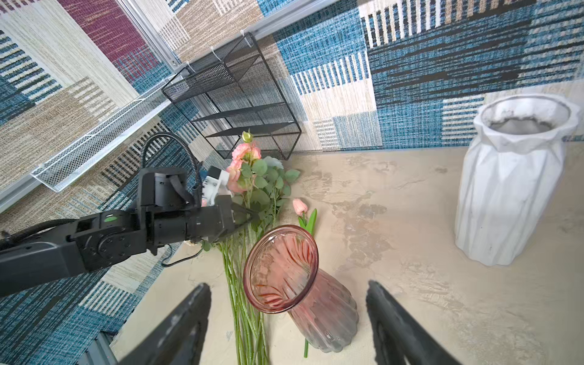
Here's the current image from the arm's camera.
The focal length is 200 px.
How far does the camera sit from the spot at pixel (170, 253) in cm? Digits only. 77.4
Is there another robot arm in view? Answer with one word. Yes
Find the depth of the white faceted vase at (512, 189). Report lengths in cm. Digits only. 22.0
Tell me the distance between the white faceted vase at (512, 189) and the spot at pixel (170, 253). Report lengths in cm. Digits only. 91.6
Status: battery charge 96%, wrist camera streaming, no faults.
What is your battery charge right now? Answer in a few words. 96%
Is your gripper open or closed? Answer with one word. Open
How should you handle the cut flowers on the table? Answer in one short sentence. Hold them gently by the stems so the petals and stems aren't crushed.
